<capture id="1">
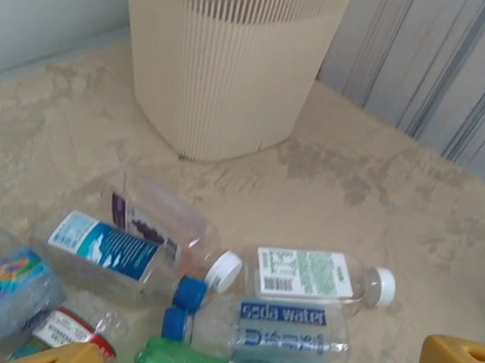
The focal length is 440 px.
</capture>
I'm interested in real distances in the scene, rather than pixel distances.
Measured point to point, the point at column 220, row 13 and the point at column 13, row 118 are 31.9 centimetres apart.
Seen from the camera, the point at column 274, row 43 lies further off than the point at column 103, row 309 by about 11.7 centimetres.
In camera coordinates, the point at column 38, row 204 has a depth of 47.5 centimetres.
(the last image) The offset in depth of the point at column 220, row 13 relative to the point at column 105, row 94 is -21.9 centimetres.
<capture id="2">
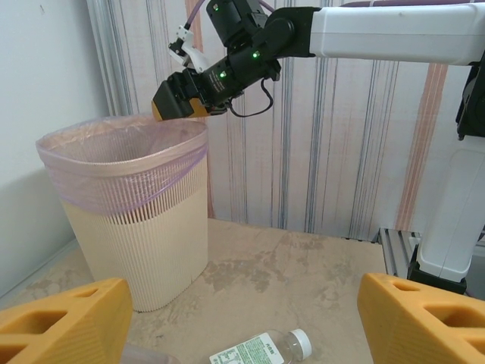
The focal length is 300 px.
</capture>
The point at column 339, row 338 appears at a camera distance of 47.8 centimetres.
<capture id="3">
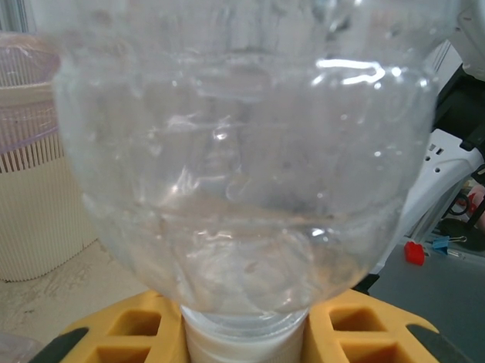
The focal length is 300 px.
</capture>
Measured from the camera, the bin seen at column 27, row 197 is 37.9 centimetres away.
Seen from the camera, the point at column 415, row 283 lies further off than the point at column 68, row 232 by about 13.5 centimetres.
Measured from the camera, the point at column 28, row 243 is 41.7 centimetres away.
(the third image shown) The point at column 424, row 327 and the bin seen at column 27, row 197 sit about 44.5 centimetres from each other.
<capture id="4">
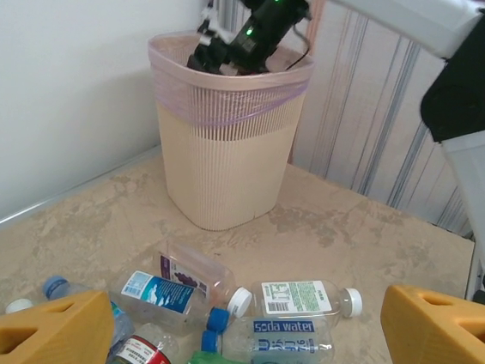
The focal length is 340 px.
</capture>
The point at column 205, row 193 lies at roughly 58.3 centimetres from the camera.
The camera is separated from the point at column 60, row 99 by 69.2 centimetres.
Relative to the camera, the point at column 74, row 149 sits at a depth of 76.2 centimetres.
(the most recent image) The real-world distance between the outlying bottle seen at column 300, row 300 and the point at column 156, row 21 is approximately 70.9 centimetres.
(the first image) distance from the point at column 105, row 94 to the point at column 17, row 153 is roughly 15.9 centimetres
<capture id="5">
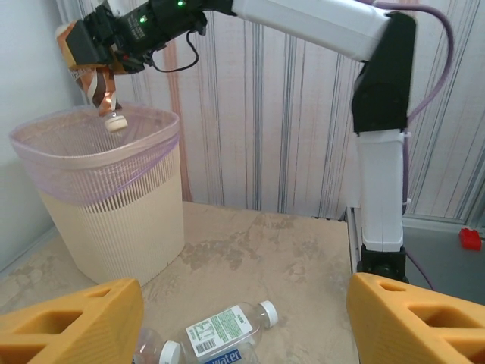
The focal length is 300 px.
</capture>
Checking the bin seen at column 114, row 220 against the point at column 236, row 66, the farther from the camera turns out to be the point at column 236, row 66.
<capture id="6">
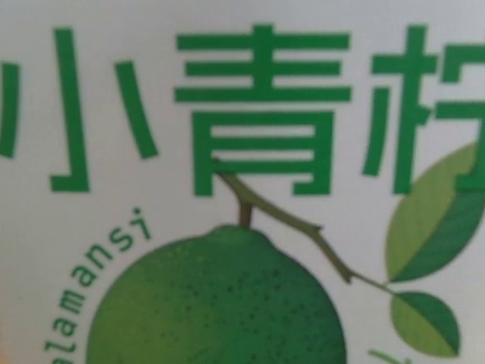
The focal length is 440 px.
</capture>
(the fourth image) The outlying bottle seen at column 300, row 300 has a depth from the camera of 47.4 centimetres.
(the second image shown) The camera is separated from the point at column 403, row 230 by 73.6 centimetres.
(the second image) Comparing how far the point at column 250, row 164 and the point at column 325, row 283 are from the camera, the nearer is the point at column 325, row 283.
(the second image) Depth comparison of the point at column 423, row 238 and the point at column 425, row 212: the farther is the point at column 425, row 212.
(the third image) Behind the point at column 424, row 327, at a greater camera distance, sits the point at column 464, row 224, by 72.3 centimetres.
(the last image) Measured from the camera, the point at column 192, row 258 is 5.0 centimetres away.
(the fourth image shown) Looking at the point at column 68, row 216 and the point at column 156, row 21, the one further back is the point at column 156, row 21.
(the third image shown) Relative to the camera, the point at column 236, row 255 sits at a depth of 6.5 centimetres.
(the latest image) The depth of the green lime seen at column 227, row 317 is 5.0 centimetres.
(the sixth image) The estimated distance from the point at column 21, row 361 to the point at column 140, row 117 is 3.6 centimetres.
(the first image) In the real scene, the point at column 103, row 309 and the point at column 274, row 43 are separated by 30.6 centimetres, point to point.
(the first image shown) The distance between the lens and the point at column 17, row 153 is 52.1 centimetres.
